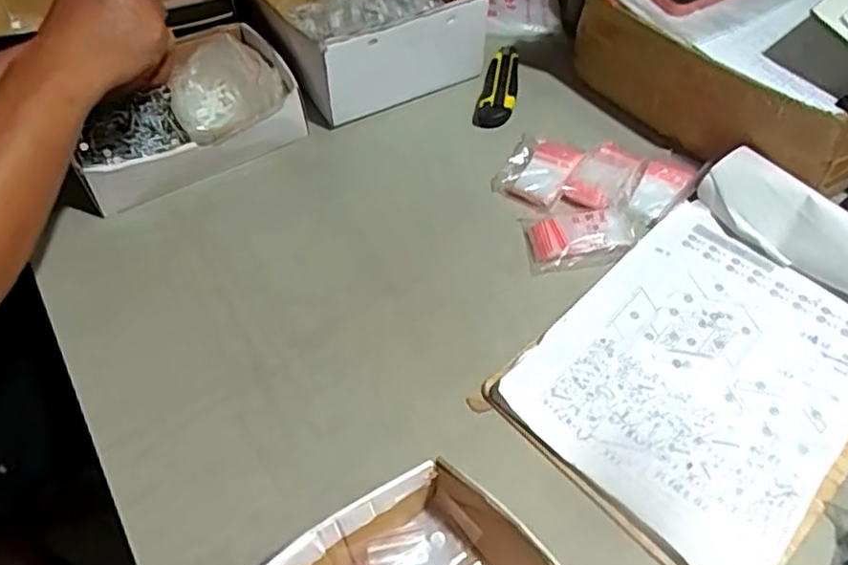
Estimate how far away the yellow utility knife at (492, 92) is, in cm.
76.9
